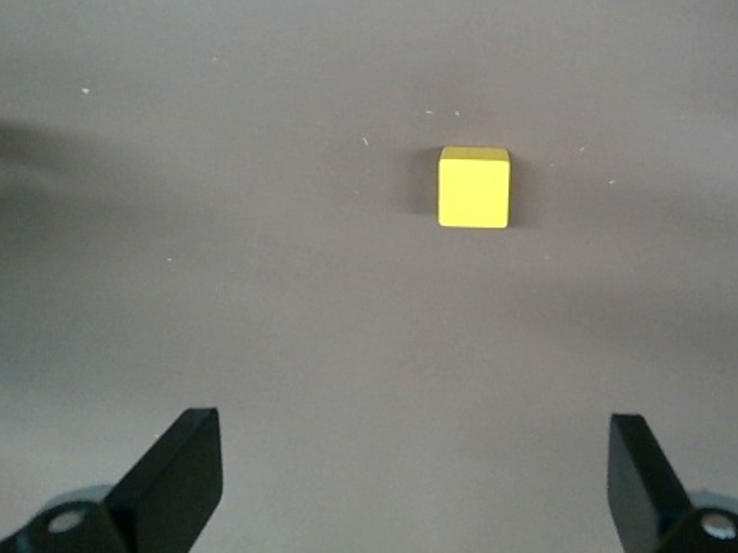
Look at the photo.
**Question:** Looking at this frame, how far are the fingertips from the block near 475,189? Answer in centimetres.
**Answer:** 30.9cm.

